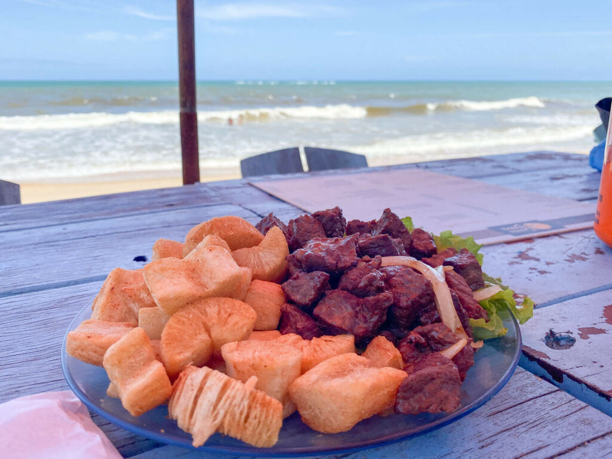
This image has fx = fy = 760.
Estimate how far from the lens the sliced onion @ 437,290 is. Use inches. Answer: Roughly 17.4 inches from the viewpoint.
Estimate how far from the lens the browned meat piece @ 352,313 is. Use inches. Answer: Roughly 16.8 inches from the viewpoint.
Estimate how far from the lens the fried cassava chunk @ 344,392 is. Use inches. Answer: Roughly 15.1 inches from the viewpoint.
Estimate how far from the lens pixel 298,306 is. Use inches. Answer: Roughly 17.4 inches from the viewpoint.
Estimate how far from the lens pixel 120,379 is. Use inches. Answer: Roughly 15.5 inches from the viewpoint.
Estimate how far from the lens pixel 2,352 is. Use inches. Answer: Roughly 18.8 inches from the viewpoint.
